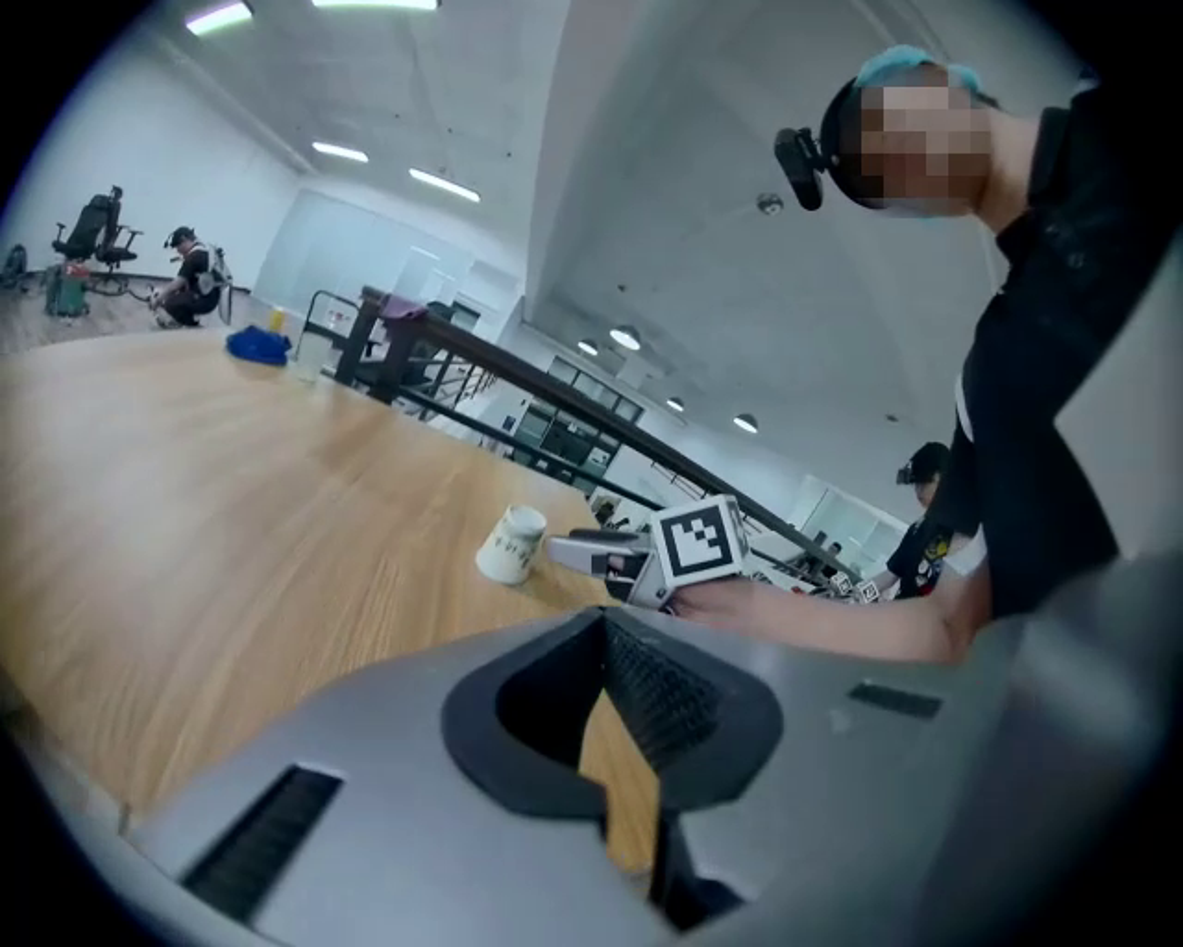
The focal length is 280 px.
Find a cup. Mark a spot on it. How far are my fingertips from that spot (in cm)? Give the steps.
Where the fingertips would meet: at (616, 597), depth ≈ 11.0 cm
Cup: at (511, 544), depth ≈ 33.3 cm
Ahead = object depth − fingertip depth = 33.3 − 11.0 = 22.3 cm
Right of the fingertips ≈ -11.6 cm
Down from the fingertips ≈ 4.1 cm
Total distance = √(ahead² + right² + down²) = √(22.3² + (-11.6)² + 4.1²) = 25.5 cm
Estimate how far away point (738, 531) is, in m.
0.245
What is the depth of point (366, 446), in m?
0.434
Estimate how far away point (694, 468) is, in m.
1.050
